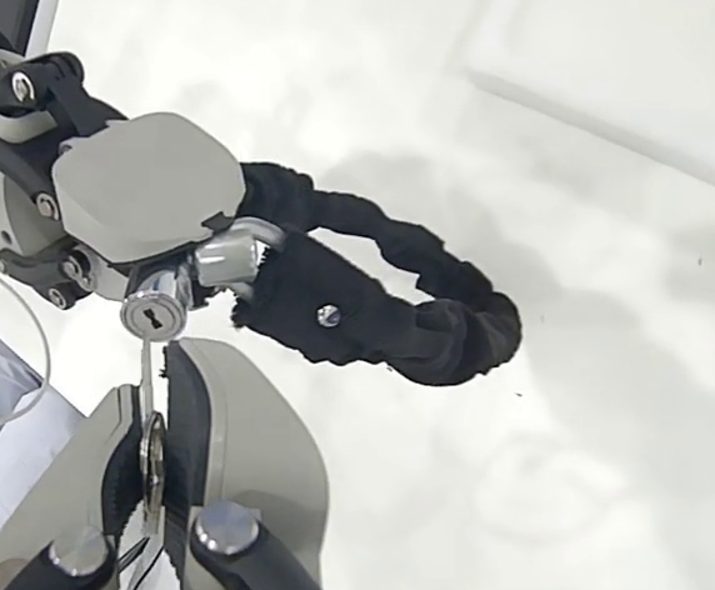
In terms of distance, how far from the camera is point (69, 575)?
0.229 ft

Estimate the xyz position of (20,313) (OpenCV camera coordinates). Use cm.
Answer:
(-38.3, 1.3, 62.4)

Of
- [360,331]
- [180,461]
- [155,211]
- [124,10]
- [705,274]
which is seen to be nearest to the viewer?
[180,461]

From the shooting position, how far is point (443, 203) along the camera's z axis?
1.417 ft

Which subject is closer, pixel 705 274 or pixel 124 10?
pixel 705 274

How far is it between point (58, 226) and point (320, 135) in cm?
29.8

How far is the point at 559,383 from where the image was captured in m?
0.397

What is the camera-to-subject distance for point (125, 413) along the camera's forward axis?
0.112m

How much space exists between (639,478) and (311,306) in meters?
0.275

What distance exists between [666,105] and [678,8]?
0.048 metres

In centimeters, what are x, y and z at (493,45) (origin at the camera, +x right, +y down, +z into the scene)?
(7.2, -13.8, 38.4)

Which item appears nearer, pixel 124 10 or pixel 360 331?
pixel 360 331

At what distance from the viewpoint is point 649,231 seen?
1.261 ft

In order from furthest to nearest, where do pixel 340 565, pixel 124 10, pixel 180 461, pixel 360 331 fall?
pixel 124 10 → pixel 340 565 → pixel 360 331 → pixel 180 461

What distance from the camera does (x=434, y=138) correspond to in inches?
17.17

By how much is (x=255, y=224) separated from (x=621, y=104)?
0.257 metres

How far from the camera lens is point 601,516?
0.383 metres

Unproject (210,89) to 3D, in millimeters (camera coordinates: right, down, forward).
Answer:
(-123, -174, 514)

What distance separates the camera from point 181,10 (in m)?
0.530

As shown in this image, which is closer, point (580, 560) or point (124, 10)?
point (580, 560)

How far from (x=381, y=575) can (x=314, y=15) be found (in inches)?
16.35

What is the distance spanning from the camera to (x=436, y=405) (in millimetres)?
426

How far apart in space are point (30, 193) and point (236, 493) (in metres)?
0.126
